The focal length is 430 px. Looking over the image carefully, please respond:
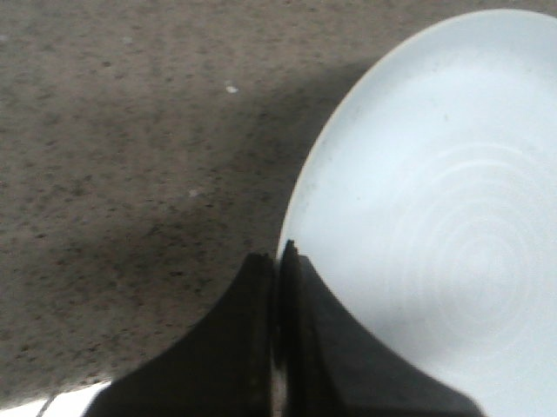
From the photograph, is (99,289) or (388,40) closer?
(99,289)

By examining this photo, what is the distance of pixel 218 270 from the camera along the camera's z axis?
20.9 cm

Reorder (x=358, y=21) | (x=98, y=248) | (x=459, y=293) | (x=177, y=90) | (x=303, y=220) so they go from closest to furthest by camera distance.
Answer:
(x=303, y=220) → (x=459, y=293) → (x=98, y=248) → (x=177, y=90) → (x=358, y=21)

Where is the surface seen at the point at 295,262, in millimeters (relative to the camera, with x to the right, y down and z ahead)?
(4, 20, 116)

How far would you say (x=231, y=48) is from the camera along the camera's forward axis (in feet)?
0.762

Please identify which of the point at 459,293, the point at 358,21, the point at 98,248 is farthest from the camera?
the point at 358,21

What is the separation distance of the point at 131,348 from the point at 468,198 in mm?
161

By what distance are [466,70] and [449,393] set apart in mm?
144

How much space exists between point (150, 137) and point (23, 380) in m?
0.119

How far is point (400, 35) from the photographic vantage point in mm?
261

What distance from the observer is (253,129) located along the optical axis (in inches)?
8.93

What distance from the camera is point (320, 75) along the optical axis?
243 millimetres

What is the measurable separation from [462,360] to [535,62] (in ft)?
0.419

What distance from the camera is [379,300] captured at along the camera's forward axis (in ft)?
0.541

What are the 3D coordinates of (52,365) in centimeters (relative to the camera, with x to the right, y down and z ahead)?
(-9.7, 7.6, 18.4)

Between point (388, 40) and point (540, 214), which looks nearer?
point (540, 214)

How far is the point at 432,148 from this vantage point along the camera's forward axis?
17.2 centimetres

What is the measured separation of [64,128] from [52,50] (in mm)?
40

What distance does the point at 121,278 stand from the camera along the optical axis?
0.197 m

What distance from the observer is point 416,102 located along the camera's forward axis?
0.167 m

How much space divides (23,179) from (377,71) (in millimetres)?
161

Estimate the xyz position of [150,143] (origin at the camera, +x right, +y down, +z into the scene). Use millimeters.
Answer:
(-64, -23, 212)
